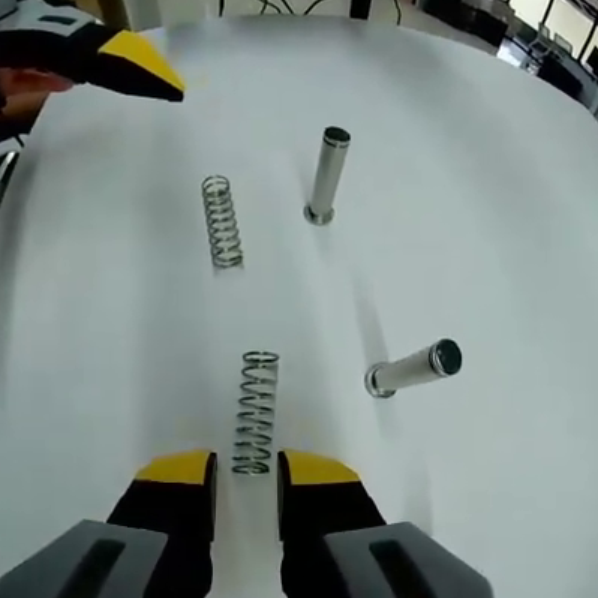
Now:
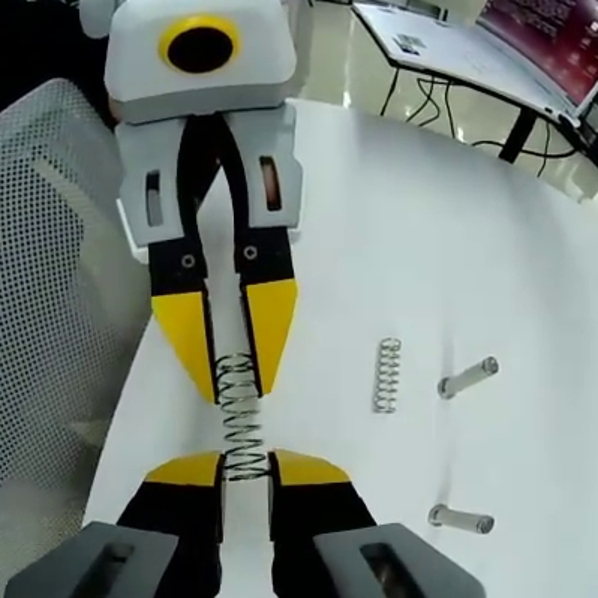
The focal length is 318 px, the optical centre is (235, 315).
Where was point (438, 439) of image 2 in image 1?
[334, 277]
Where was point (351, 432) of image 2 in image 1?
[197, 303]
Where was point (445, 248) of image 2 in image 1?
[281, 91]
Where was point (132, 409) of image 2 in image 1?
out of view
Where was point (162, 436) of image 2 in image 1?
[2, 387]
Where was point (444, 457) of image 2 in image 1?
[354, 299]
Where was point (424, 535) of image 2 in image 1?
[374, 417]
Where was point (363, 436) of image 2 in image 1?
[216, 303]
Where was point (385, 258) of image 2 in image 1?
[205, 119]
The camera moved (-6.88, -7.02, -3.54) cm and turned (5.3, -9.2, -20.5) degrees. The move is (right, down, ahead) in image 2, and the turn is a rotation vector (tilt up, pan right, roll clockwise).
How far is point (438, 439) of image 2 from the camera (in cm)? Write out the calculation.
Same point in image 1: (334, 277)
Lens distortion: too large to triangulate
Depth by eye ≈ 17.8 cm
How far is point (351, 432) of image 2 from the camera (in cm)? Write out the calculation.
Same point in image 1: (197, 303)
Lens distortion: too large to triangulate
Depth by eye ≈ 18.8 cm
